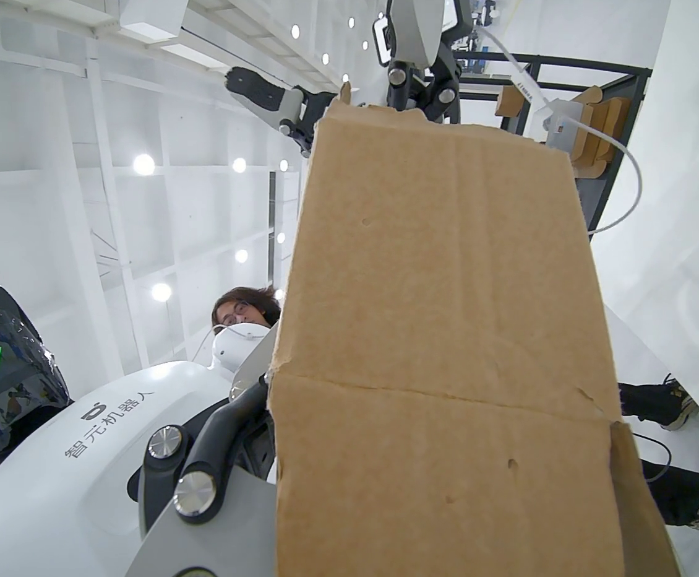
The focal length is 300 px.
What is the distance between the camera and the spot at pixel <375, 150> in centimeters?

7.6 cm.

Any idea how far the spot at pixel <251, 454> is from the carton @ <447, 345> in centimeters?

5.5 cm.

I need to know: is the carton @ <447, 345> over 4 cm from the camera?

Yes.

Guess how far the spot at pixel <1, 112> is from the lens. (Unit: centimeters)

150.4 cm.

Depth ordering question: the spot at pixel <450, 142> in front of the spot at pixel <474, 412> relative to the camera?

No.

